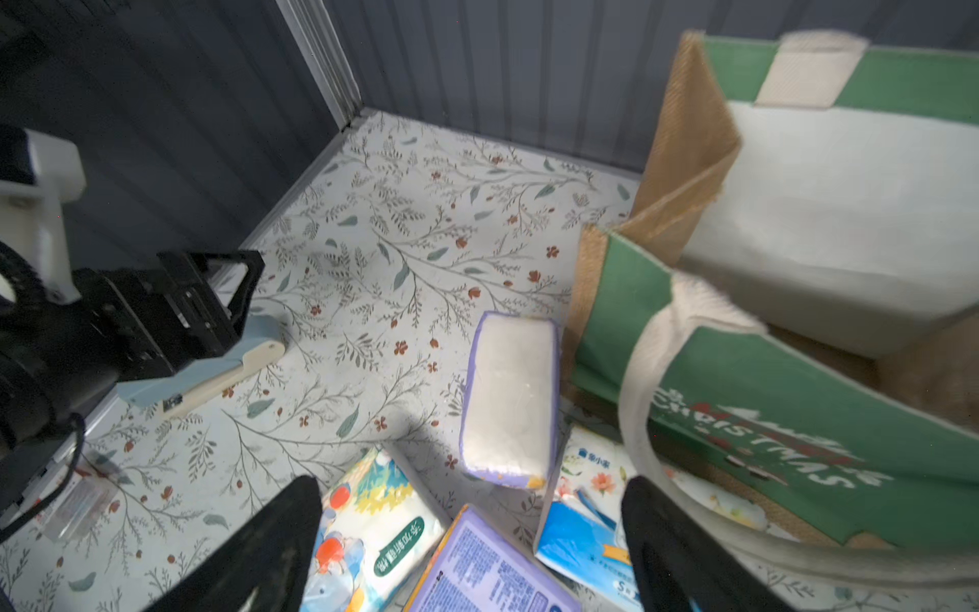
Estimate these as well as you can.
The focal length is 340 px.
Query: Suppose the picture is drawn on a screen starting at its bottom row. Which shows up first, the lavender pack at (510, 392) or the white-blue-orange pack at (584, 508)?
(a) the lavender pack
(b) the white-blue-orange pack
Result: (b)
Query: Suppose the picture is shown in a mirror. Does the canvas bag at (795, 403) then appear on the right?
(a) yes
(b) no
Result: (b)
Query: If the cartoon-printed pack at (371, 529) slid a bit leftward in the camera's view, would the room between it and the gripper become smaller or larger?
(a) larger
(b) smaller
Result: (a)
